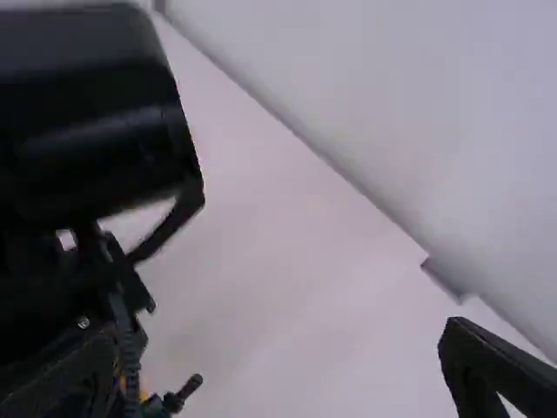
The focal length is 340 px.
Of point 489,81 and point 505,289, the one in front from the camera's view is point 489,81.
The camera sees point 474,65 at a depth of 0.329 metres.
Looking through the camera, point 360,66 is about 0.425 metres away.
